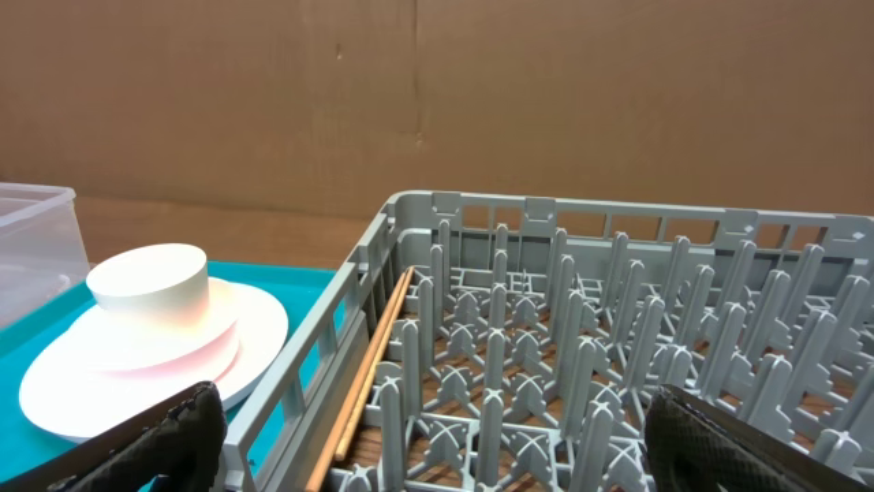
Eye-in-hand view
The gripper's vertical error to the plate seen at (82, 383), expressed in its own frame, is 0.157m down.
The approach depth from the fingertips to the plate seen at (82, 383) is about 0.178m.
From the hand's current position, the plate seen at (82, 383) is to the left.
